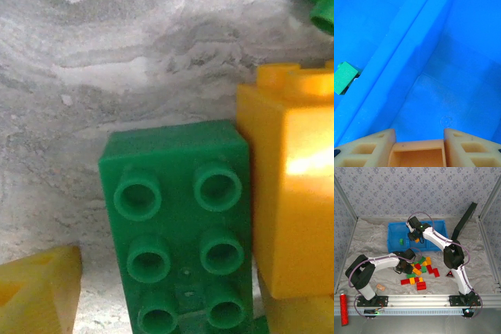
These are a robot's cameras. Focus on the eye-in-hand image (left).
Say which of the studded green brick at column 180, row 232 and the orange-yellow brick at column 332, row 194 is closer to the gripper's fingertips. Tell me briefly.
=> Nearer: the studded green brick
